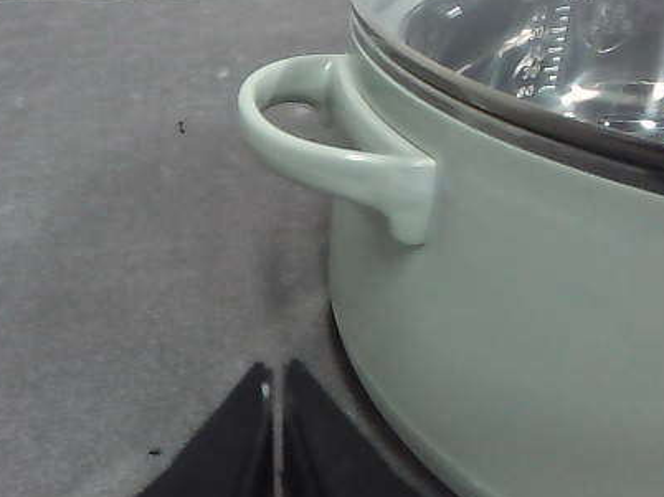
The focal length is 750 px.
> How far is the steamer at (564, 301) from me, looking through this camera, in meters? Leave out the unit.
0.167
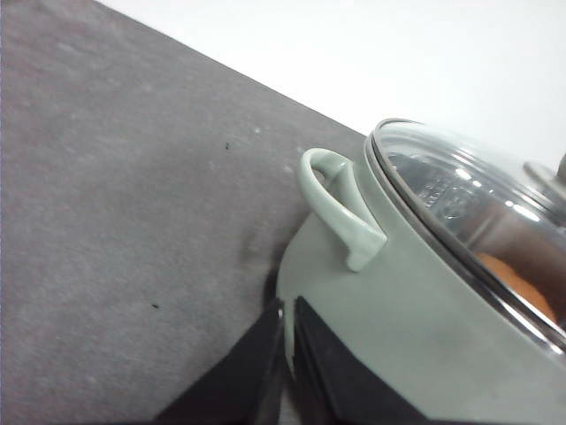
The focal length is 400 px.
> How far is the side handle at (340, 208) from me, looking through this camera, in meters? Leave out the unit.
0.185
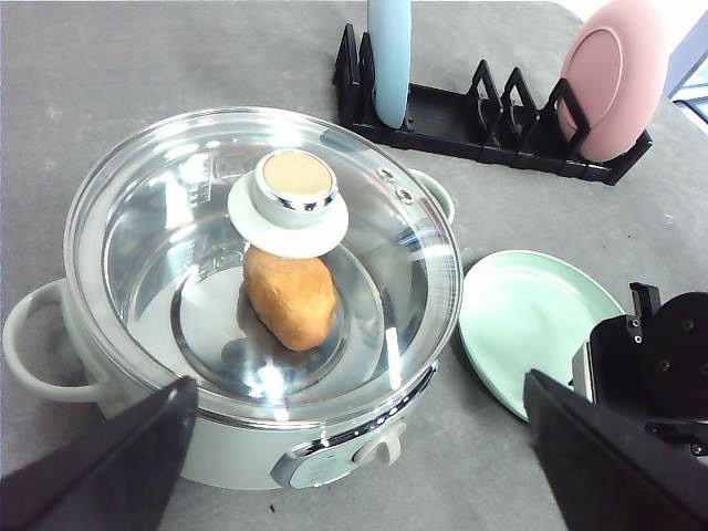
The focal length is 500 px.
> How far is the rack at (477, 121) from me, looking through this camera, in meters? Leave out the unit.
0.681
